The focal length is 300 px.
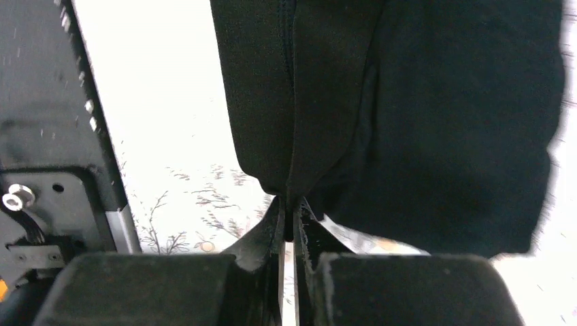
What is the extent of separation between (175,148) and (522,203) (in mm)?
233

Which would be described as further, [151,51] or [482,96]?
[482,96]

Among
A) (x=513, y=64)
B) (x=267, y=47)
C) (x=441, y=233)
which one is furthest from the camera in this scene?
(x=441, y=233)

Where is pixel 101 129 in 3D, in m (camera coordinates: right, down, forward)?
(-0.107, -0.021, 0.164)

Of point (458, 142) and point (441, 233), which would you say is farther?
point (441, 233)

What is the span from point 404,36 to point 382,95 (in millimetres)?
32

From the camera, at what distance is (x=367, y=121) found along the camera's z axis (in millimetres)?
173

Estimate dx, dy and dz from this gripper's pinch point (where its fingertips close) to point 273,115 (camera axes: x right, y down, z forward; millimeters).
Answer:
(-8, -45, 5)

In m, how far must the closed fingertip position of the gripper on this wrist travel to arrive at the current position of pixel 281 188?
0.017

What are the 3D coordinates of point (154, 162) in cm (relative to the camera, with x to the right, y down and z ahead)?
(-8.2, -0.2, 17.5)

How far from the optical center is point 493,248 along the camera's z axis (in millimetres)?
212

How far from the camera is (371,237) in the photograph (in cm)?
20.6

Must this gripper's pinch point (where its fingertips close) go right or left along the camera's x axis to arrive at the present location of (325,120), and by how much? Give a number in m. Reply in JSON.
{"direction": "right", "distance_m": 0.019}

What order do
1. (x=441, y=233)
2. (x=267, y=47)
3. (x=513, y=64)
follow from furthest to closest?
(x=441, y=233)
(x=513, y=64)
(x=267, y=47)

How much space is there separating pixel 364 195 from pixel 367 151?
0.100 ft

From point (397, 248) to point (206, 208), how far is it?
13.9 cm

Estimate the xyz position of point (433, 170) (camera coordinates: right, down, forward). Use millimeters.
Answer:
(90, 2, 185)

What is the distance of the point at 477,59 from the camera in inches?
6.44

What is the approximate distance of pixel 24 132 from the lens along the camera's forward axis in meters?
0.159

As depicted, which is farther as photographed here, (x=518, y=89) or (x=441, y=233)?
(x=441, y=233)

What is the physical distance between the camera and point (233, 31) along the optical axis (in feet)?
0.463

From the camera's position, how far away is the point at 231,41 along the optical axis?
0.143 m

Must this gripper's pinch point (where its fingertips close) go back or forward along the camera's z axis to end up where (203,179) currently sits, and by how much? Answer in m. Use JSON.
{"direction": "forward", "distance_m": 0.033}

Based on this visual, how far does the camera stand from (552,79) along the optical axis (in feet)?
0.558

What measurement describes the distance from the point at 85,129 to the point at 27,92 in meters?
0.031

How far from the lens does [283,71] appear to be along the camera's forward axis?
0.484ft

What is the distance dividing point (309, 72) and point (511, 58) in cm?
11.6
